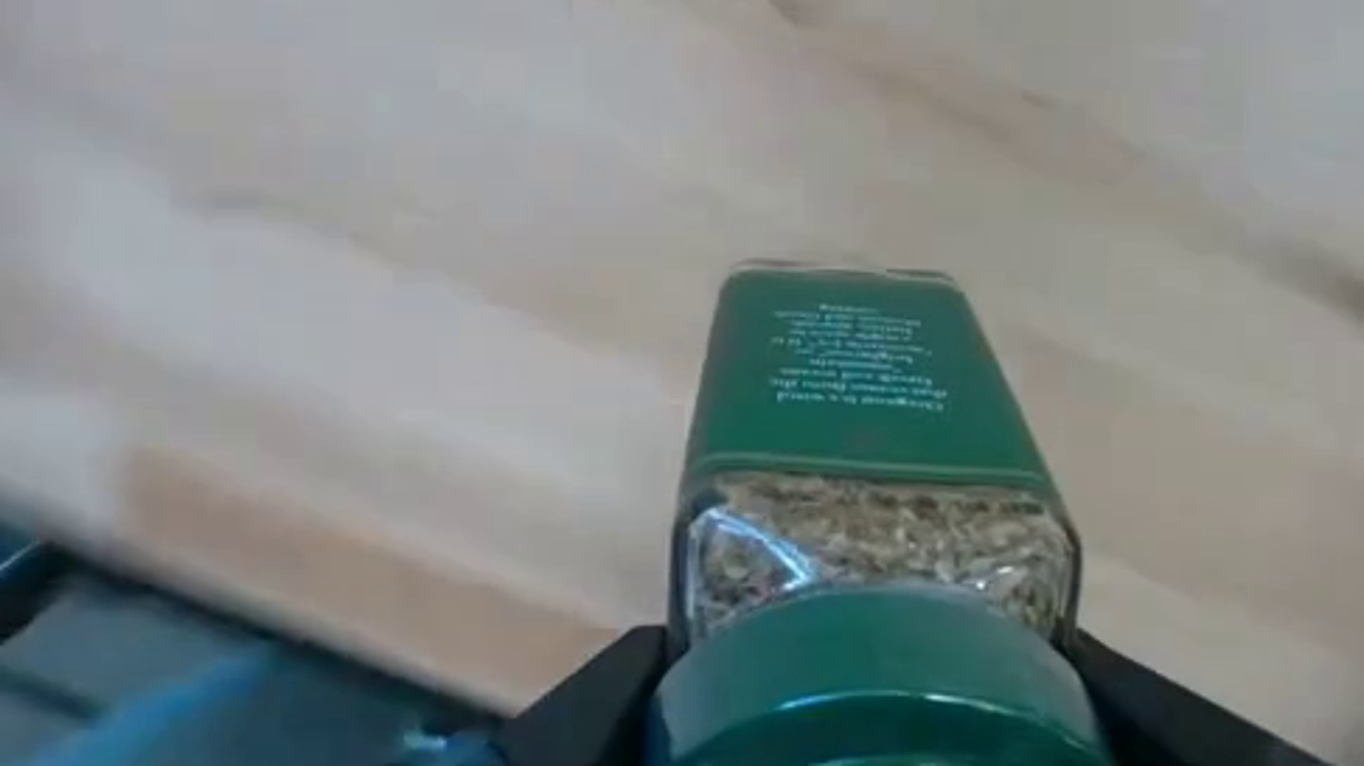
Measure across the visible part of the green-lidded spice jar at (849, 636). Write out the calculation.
True span ≈ 3.8 cm
Opposite edges: (673, 627), (1066, 649)
Span in the image = sqrt((1066 - 673)^2 + (649 - 627)^2) = 394 px
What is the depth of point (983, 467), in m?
0.094
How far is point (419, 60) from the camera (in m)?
0.190
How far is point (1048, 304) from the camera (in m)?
0.197
